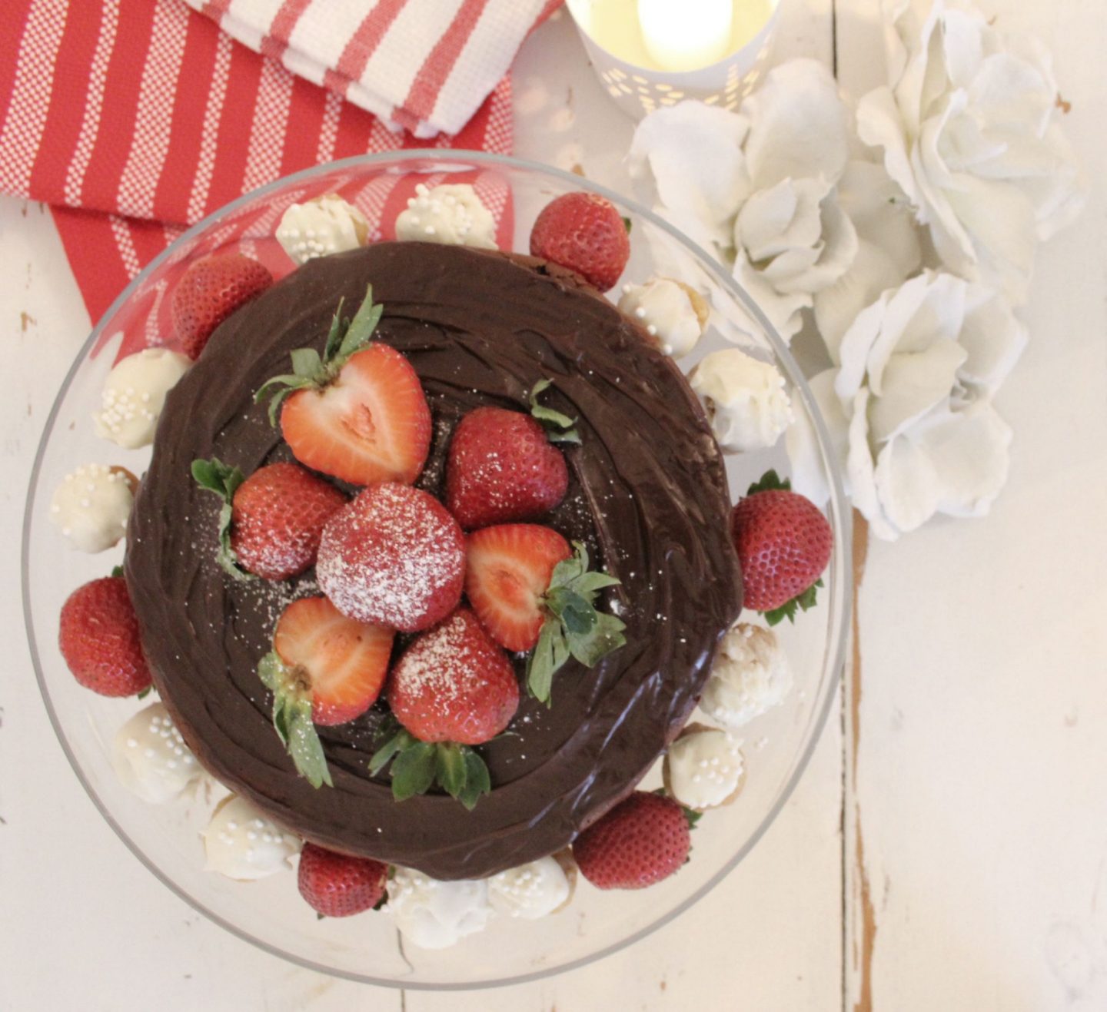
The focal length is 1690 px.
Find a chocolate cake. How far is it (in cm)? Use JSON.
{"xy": [603, 508], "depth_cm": 56.5}
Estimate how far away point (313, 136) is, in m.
0.698
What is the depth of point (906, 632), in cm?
70.3
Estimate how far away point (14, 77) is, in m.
0.688
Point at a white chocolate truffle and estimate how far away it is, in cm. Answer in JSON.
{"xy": [746, 676], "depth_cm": 59.8}
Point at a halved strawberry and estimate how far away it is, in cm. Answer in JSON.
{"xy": [354, 406], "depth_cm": 54.4}
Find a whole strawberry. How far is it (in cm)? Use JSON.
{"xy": [447, 710], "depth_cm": 53.8}
